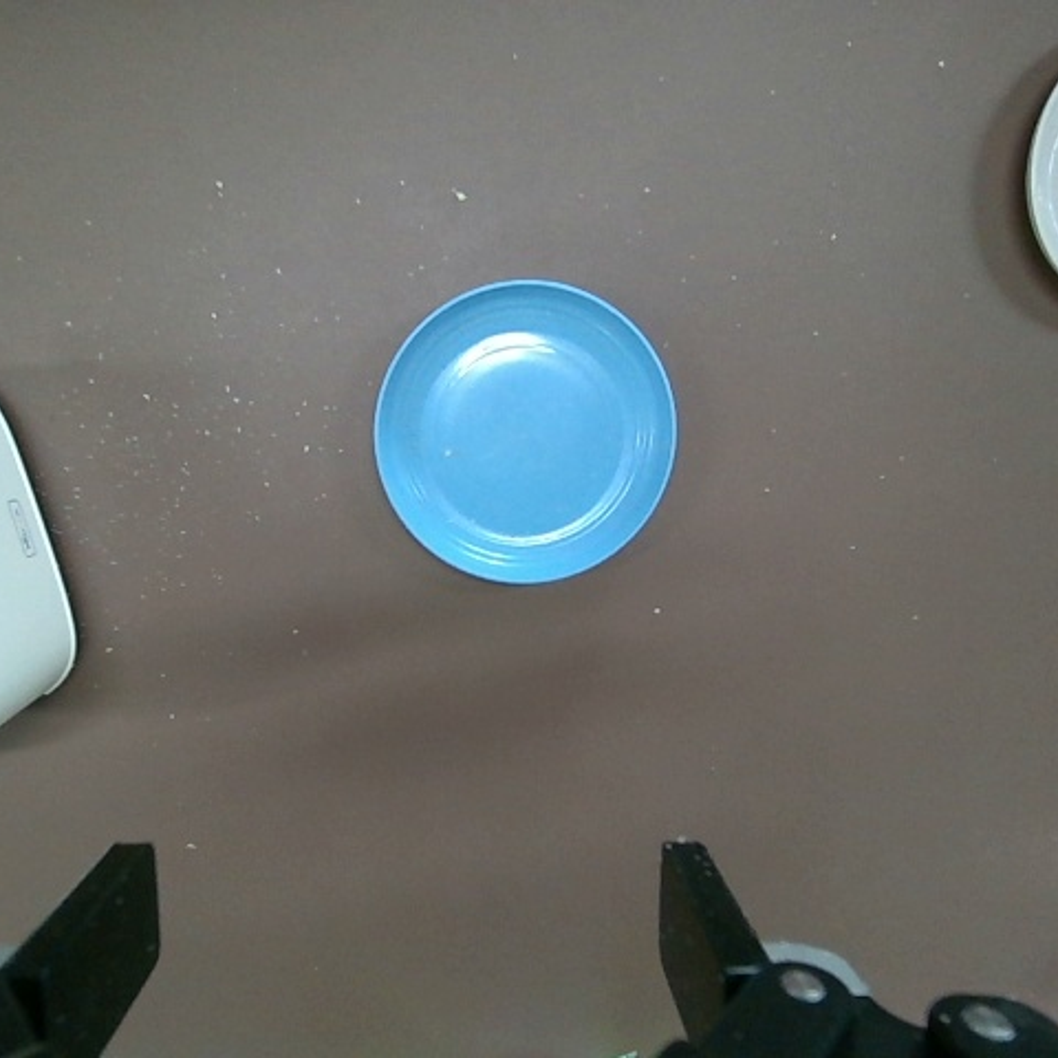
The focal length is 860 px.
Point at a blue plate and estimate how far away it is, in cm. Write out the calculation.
Location: (525, 417)
Edge pixels: (418, 539), (633, 324)
Apparent size = sqrt((633 - 418)^2 + (539 - 324)^2) = 304 px
Actual size ≈ 19.8 cm
Depth = focal length * actual size / apparent size = 860 * 19.8 / 304 = 56.0 cm
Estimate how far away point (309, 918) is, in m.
0.639
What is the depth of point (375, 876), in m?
0.635
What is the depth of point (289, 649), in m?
0.602
